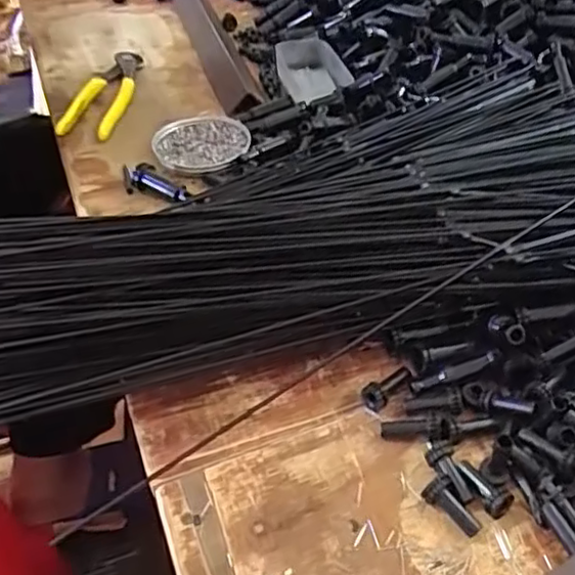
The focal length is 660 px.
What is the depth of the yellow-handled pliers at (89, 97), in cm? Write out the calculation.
Edges: (121, 52), (64, 136)
Physical size across the view ≈ 11.0 cm
Size in pixels = √((121 - 64)² + (136 - 52)²) = 102 px
Depth = focal length × physical size / size in pixels = 660 × 11.0 / 102 = 71.2 cm
